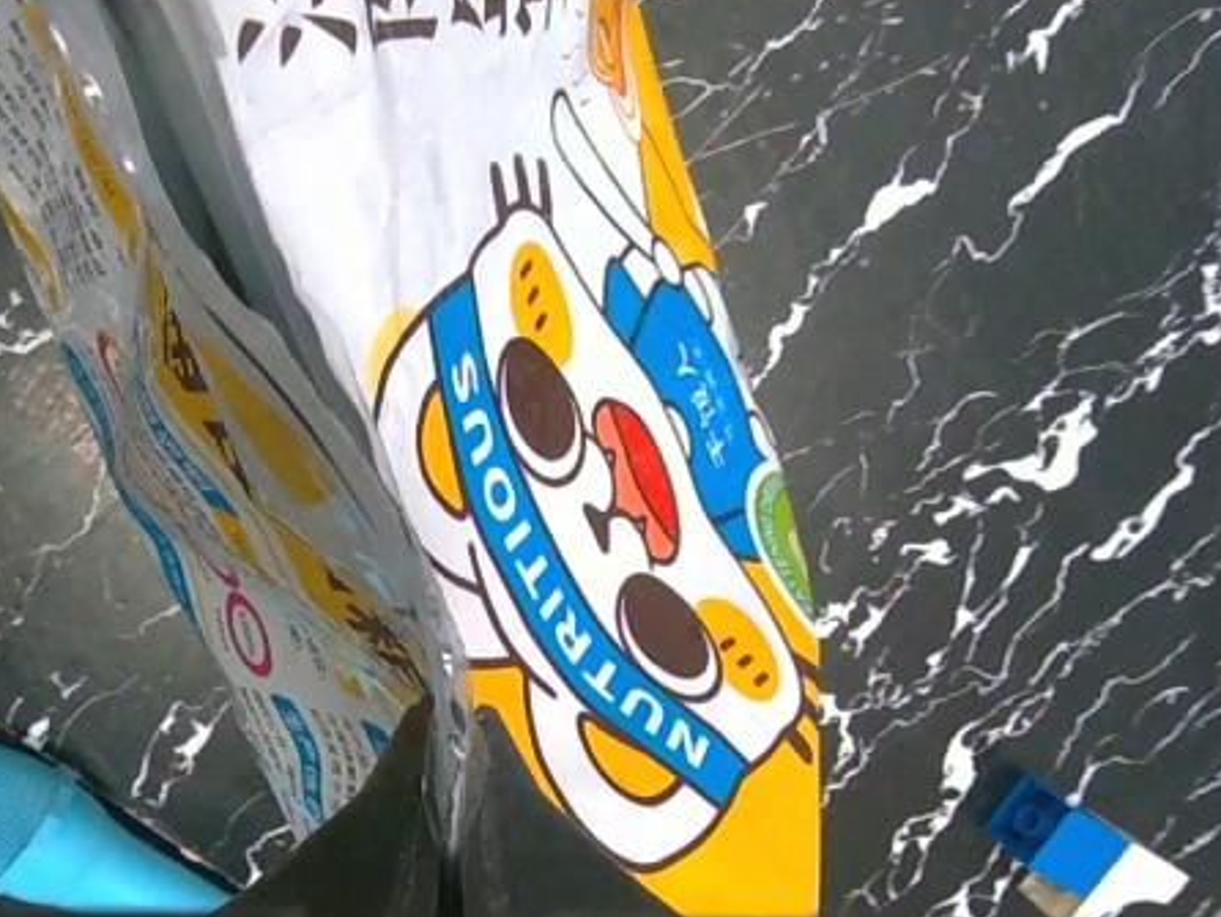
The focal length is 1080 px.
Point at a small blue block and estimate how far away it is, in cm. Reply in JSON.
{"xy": [1082, 849], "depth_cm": 45.2}
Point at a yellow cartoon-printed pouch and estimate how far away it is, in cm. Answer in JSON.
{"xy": [450, 406], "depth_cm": 16.2}
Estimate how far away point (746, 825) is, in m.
0.19
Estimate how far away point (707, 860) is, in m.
0.18
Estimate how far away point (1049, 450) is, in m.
0.42
